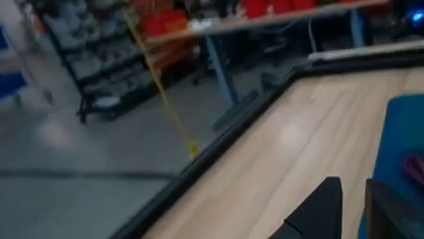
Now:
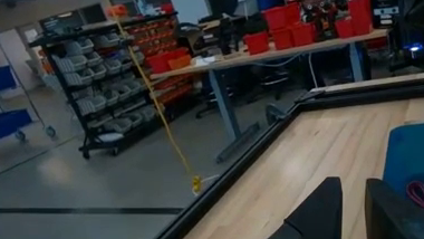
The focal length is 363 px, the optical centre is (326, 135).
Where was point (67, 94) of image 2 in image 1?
[61, 57]
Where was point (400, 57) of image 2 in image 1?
[401, 25]
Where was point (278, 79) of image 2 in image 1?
[276, 46]
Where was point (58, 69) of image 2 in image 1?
[51, 31]
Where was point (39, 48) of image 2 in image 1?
[31, 8]
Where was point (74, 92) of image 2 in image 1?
[68, 55]
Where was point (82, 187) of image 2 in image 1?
[80, 151]
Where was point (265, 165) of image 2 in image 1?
[258, 134]
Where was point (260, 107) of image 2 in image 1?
[257, 74]
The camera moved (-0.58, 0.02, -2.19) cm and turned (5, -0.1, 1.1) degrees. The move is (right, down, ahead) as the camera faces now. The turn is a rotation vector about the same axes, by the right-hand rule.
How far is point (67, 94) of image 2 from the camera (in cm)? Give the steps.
Match in image 1: (61, 57)
Lens distortion: small
Corrected for the turn = (61, 57) rotated by (-5, 0.1, -1.1) degrees = (65, 95)
Shift in x = 65 − 67 = -2 px, too small to triangulate
Estimated depth ≈ 355.7 cm
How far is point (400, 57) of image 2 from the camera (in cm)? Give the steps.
Match in image 1: (401, 25)
Lens distortion: small
Corrected for the turn = (401, 25) rotated by (-5, 0.1, -1.1) degrees = (398, 57)
Shift in x = 398 − 400 = -2 px, too small to triangulate
Estimated depth ≈ 344.2 cm
